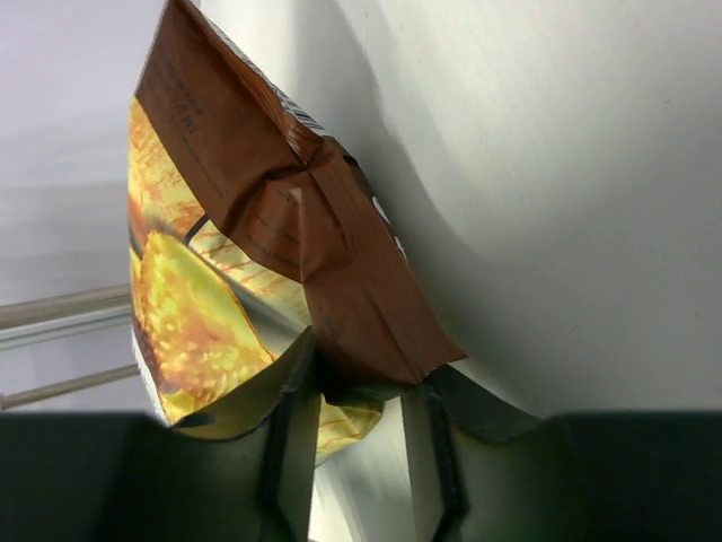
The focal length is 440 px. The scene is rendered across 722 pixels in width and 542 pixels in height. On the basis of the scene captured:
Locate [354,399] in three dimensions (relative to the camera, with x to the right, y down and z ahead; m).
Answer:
(-0.003, 0.034, 0.123)

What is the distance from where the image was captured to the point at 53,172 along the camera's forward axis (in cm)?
49.8

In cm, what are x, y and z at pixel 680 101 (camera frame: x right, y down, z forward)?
(5.6, -3.1, 7.8)

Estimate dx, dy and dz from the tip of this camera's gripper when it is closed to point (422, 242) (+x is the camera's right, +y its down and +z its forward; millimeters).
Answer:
(21, -31, 3)

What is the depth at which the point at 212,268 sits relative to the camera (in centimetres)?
13.5

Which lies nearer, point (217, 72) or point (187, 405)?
point (217, 72)

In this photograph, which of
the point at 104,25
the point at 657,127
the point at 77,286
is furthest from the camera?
the point at 77,286

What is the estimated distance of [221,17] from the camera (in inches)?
12.19

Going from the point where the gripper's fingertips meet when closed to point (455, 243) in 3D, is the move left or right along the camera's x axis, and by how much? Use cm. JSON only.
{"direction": "right", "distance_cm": 3.0}

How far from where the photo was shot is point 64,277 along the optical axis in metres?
0.748

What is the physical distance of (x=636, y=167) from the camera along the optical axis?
86 mm

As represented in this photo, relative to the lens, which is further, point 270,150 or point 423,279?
point 423,279

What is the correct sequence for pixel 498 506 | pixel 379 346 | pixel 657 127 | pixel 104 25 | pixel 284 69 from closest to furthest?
pixel 498 506 < pixel 657 127 < pixel 379 346 < pixel 284 69 < pixel 104 25

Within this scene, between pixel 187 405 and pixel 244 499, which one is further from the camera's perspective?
pixel 187 405

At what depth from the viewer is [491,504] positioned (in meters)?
0.048

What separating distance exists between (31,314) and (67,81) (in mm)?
238

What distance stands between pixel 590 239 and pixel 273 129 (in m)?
0.086

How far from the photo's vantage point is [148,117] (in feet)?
0.452

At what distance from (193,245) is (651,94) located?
0.402 feet

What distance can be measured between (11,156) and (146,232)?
44.0 cm

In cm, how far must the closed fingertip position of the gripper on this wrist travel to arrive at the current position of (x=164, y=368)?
7.7

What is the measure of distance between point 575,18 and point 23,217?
67.1 cm

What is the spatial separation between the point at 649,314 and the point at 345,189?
0.250 feet

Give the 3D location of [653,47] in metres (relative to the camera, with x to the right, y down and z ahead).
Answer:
(0.053, -0.042, 0.080)

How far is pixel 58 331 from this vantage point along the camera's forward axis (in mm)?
956

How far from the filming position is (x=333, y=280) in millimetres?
111

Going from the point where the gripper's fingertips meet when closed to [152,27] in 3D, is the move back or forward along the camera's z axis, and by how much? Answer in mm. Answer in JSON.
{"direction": "forward", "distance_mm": 222}
